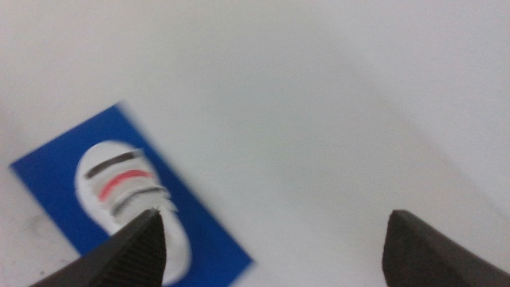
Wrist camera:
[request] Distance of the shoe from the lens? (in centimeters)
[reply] approx. 27 cm
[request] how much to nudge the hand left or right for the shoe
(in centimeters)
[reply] left 11 cm
